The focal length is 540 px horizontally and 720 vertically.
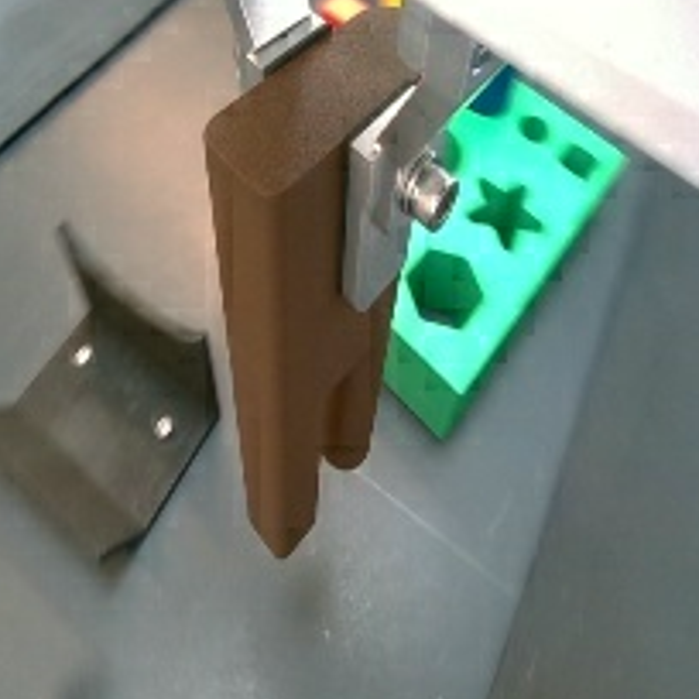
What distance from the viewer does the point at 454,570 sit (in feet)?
1.102

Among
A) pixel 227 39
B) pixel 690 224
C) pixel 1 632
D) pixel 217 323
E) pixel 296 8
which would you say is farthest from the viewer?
pixel 227 39

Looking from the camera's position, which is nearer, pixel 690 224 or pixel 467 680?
pixel 467 680

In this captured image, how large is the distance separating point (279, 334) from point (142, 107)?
429 millimetres

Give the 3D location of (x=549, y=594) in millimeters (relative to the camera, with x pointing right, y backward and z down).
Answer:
(113, -315, 105)

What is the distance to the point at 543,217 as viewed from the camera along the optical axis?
39.8 centimetres

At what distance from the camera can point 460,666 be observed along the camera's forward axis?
0.313 meters

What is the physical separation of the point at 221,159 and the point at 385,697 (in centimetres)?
26.2

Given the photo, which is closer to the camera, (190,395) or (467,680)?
(467,680)

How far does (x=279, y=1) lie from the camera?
124 millimetres

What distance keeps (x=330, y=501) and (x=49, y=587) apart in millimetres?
175

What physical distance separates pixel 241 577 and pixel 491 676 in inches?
5.93

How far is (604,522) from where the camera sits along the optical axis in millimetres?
321

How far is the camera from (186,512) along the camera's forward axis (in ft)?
1.095

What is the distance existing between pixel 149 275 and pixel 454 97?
13.87 inches

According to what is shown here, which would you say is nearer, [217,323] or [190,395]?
[190,395]

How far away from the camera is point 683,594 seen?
27.2cm

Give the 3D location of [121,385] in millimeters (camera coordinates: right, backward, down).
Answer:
(-157, -358, 19)

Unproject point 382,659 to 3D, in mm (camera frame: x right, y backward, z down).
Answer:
(18, -310, 133)

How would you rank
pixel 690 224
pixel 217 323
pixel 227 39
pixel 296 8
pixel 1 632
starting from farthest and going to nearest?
pixel 227 39 > pixel 690 224 > pixel 217 323 > pixel 1 632 > pixel 296 8

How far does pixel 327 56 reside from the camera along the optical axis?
0.425ft

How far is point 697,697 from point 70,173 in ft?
1.636

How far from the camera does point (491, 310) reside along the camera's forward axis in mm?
359
